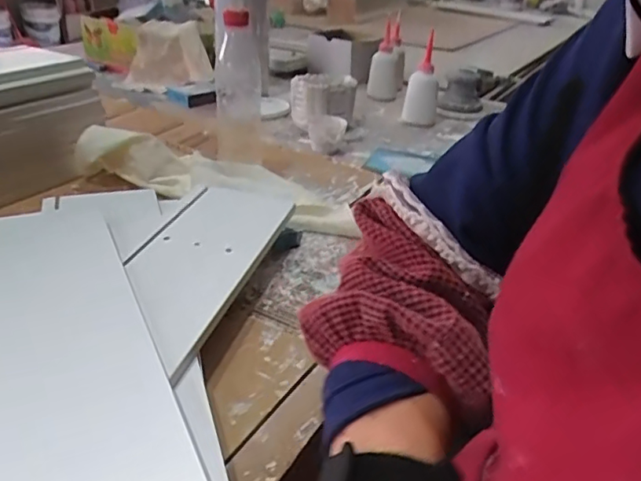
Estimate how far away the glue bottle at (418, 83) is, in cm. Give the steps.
Edge pixels: (433, 28), (416, 125)
Real size: about 18.8 cm
Size in pixels = sqrt((433 - 416)^2 + (125 - 28)^2) = 98 px
Focal length: about 560 px
Distance = focal length * real size / size in pixels = 560 * 18.8 / 98 = 107.4 cm
